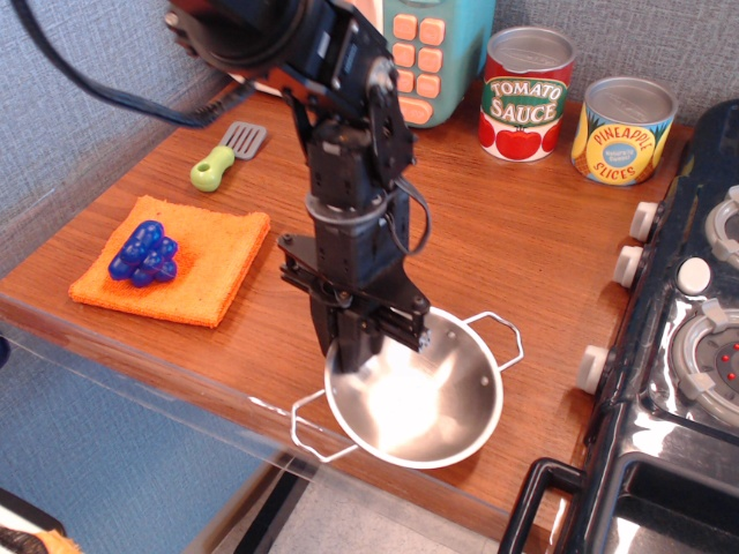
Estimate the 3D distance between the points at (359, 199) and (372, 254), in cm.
4.0
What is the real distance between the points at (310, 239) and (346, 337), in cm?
6.0
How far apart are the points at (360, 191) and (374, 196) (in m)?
0.017
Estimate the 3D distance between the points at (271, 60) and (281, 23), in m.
0.013
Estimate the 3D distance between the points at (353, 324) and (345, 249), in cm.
4.5
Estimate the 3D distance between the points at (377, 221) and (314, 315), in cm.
7.4
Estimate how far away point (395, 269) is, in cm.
37.4
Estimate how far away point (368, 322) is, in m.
0.375
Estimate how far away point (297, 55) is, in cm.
24.7
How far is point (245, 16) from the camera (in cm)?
20.9
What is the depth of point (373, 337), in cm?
40.6
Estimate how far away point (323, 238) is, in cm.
35.7
